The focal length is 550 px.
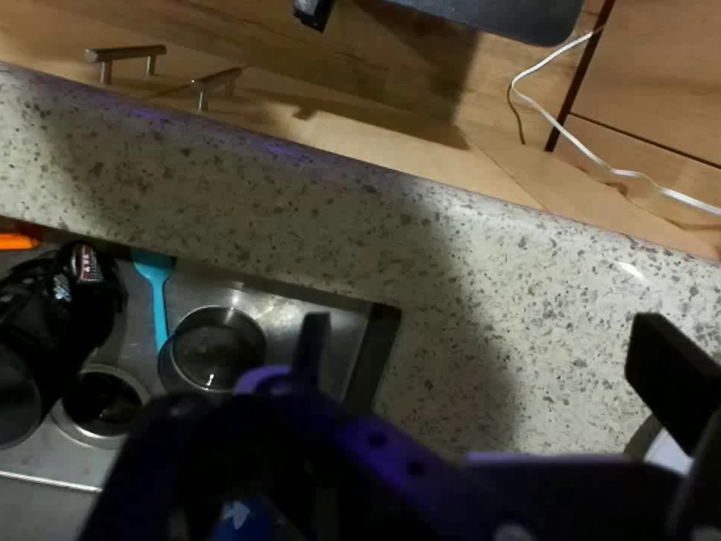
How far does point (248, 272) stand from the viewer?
394 mm

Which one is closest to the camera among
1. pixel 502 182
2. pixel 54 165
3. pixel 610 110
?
pixel 54 165

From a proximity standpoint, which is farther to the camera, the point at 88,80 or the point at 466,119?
the point at 466,119

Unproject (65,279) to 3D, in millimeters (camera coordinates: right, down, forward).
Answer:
(-269, 9, 512)

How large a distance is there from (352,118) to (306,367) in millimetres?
789

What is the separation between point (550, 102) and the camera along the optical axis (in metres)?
1.22

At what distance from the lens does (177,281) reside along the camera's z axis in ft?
1.87

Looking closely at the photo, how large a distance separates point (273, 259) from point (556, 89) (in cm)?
103.8

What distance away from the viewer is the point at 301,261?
0.39 m

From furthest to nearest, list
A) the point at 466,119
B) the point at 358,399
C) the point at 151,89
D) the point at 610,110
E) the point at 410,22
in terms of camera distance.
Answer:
1. the point at 466,119
2. the point at 410,22
3. the point at 610,110
4. the point at 151,89
5. the point at 358,399

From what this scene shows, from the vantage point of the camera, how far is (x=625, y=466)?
0.310 ft

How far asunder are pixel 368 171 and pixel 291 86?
2.507ft

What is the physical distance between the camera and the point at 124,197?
14.58 inches

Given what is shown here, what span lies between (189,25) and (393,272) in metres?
0.99

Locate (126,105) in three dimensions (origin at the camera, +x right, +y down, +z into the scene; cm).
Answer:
(-14.8, -10.5, 35.4)

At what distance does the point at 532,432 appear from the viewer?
457 mm

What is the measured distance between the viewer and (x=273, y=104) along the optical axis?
2.590 ft

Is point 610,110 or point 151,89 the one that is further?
point 610,110

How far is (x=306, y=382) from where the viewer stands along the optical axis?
0.395ft

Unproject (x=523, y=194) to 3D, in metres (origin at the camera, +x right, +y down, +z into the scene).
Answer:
(0.192, -0.089, 0.642)

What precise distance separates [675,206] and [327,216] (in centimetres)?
56.0

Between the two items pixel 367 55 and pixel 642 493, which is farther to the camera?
pixel 367 55

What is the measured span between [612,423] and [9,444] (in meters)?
0.48
